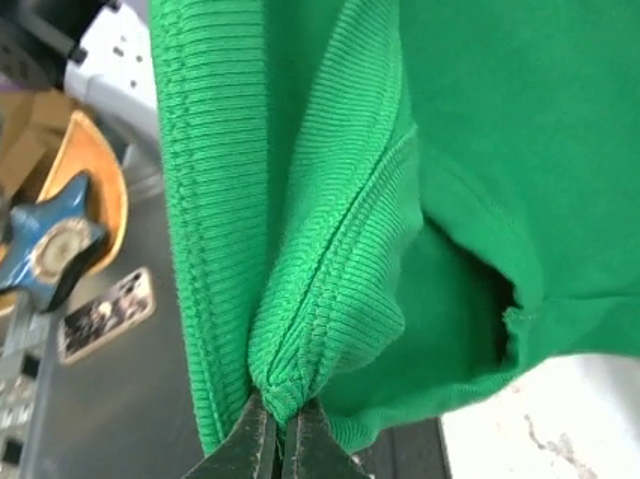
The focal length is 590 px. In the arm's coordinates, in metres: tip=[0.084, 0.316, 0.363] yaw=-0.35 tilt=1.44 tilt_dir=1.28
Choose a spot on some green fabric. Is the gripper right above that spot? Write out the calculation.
Green fabric: pixel (344, 237)
Where the gripper would land: (288, 402)
Error right in the picture: about 0.025 m
Error up in the picture: about 0.027 m
Picture right, in the arm's axes = (cos(yaw), sin(yaw)) = (cos(-0.35), sin(-0.35)) = (0.939, -0.343)
Picture up, in the arm's axes = (-sin(yaw), cos(yaw)) = (0.343, 0.939)
Move = error right * picture right + error up * picture up = 0.025 * (0.939, -0.343) + 0.027 * (0.343, 0.939) = (0.033, 0.017) m
New position = tip + move = (0.084, 0.316) + (0.033, 0.017) = (0.117, 0.333) m
Length of the move = sqrt(0.033^2 + 0.017^2) = 0.037 m
Lined up (within 0.02 m)? 0.037 >= 0.02, so no
